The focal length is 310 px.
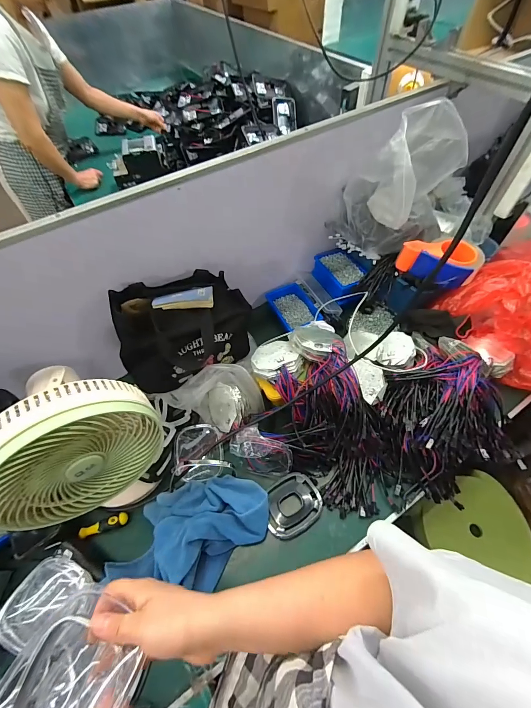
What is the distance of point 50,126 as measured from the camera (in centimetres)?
109.6

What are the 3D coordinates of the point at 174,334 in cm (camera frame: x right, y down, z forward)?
(-16.5, -3.6, 56.5)

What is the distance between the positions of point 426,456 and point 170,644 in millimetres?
518

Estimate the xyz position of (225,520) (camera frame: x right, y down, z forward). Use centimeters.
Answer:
(-7.1, 29.5, 55.4)

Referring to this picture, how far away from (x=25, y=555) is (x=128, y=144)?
1.281 metres

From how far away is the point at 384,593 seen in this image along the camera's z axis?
286mm

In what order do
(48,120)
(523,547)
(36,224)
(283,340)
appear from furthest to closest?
(48,120)
(523,547)
(283,340)
(36,224)

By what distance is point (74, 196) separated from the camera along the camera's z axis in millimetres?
1239

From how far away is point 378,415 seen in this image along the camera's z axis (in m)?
0.617

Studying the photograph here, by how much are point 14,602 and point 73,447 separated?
33.0cm

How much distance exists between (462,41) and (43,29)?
4.358ft

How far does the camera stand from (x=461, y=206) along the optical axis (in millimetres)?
817

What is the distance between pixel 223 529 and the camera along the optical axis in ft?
1.764

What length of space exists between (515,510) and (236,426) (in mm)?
800

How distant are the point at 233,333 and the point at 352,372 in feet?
0.817

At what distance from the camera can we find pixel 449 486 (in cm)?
61.6

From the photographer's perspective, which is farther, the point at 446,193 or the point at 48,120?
the point at 48,120

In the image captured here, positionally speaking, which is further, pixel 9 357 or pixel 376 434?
pixel 9 357

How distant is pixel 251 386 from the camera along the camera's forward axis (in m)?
0.642

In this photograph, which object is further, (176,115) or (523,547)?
(176,115)

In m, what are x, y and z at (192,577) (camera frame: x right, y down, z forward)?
(-0.120, 0.368, 0.515)

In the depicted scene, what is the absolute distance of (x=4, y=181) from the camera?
116.0 cm

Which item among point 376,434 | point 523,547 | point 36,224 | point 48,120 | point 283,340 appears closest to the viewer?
point 36,224
